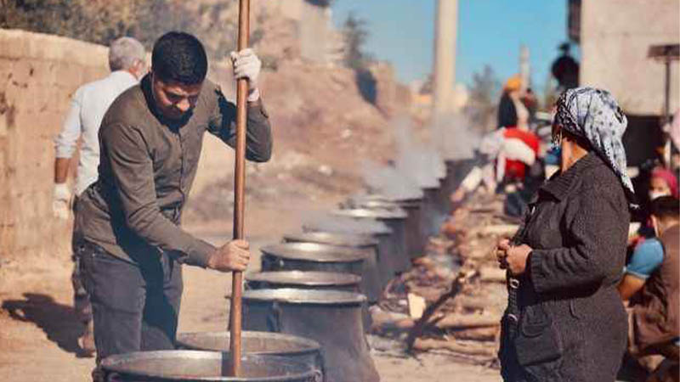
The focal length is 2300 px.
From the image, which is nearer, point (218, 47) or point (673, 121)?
point (673, 121)

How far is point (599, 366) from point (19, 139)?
1282 centimetres

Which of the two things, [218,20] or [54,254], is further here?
[218,20]

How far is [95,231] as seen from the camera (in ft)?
32.1

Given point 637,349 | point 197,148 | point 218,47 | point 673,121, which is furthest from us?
point 218,47

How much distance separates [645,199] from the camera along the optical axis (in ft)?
54.4

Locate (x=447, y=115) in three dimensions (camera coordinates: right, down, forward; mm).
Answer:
(3111, -2176, 66433)

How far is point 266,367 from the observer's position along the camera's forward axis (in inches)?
334

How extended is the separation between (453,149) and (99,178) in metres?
56.9

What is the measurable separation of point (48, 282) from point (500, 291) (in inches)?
159

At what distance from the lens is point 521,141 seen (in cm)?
2135

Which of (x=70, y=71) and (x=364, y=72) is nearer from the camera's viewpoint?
(x=70, y=71)

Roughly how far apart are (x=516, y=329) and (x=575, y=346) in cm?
24

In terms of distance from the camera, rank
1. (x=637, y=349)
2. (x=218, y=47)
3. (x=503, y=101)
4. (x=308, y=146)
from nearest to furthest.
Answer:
1. (x=637, y=349)
2. (x=503, y=101)
3. (x=218, y=47)
4. (x=308, y=146)

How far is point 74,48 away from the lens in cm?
2159

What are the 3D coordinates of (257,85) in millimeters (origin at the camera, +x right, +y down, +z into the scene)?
(-350, -447, 9692)

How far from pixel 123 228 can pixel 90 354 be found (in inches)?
175

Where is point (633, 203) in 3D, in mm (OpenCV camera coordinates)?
(933, 39, 7294)

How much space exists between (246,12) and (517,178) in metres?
13.3

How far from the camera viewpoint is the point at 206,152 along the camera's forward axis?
33444 millimetres

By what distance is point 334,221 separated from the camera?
18.6m

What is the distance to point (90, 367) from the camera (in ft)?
44.6

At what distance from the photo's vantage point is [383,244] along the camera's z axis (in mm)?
16583
